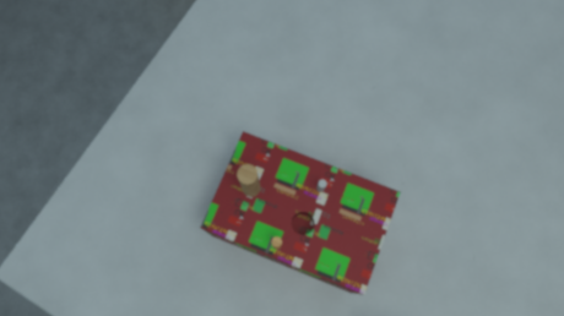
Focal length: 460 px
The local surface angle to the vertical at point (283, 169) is 90°.
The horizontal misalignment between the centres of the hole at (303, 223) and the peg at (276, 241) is 0.028 m.
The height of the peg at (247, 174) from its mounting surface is 0.051 m.
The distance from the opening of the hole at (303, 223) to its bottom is 0.016 m.
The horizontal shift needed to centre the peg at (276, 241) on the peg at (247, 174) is 0.052 m.
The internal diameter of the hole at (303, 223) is 0.020 m.
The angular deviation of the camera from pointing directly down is 16°.
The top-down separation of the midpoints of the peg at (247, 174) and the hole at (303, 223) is 0.053 m.
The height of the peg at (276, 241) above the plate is 0.024 m.
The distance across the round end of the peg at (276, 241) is 0.008 m.
